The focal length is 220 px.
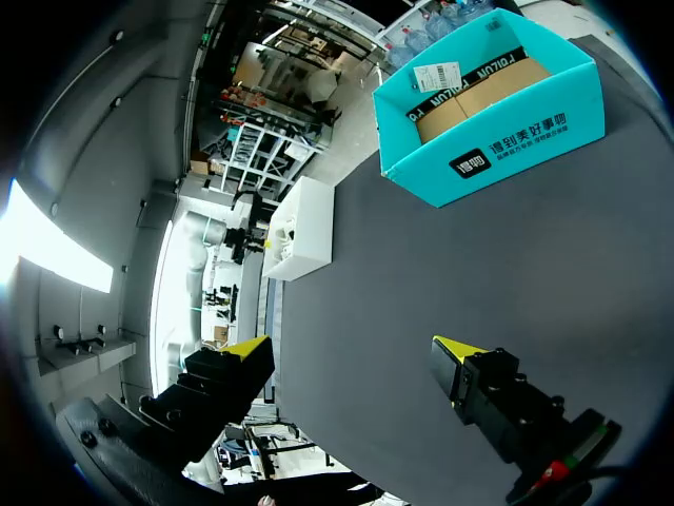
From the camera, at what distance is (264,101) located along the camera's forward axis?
2.536 metres

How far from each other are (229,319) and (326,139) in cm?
354.9

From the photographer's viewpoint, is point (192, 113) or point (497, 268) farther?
point (192, 113)

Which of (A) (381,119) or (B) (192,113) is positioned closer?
(A) (381,119)

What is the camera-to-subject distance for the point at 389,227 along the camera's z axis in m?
0.534

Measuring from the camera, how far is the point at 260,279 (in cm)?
160.5

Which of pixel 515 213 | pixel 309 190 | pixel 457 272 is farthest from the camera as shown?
pixel 309 190

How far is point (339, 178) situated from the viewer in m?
2.609

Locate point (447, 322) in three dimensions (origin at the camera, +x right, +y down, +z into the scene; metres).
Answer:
(0.168, 0.112, 0.360)

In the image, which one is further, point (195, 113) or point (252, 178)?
point (252, 178)

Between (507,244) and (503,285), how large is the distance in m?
0.066

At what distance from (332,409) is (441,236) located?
58.8 centimetres

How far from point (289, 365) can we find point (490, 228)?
937 mm

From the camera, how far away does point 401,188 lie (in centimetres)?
52.3

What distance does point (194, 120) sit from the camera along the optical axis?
9.371 feet

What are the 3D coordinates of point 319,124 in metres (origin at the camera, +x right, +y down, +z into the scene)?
(-0.548, -2.210, 3.128)

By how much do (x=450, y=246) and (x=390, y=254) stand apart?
0.161 m

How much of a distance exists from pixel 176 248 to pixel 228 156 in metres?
2.128

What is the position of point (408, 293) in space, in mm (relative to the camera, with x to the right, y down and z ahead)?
(115, 71, 448)

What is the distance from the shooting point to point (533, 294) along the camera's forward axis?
0.795ft

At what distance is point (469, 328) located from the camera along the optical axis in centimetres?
32.1

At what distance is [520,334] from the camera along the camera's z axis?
0.245m

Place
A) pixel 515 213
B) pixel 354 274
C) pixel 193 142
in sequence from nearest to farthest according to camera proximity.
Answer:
pixel 515 213, pixel 354 274, pixel 193 142
